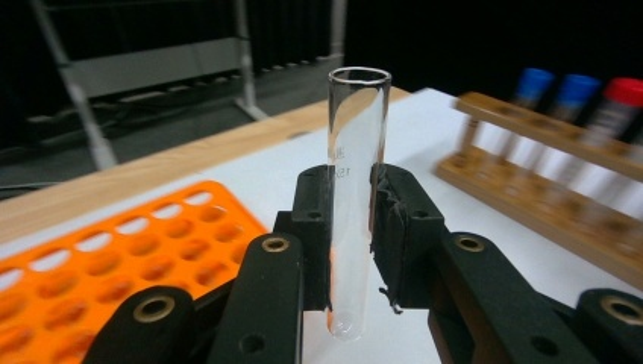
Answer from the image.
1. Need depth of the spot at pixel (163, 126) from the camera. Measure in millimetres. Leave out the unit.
1676
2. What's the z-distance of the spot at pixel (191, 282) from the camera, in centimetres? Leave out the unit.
18.0
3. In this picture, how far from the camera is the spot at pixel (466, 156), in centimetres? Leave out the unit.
33.1
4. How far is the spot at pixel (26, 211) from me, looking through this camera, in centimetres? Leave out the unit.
31.4
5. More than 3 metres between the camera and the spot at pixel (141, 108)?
No.
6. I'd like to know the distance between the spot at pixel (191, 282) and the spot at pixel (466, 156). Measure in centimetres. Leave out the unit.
27.6
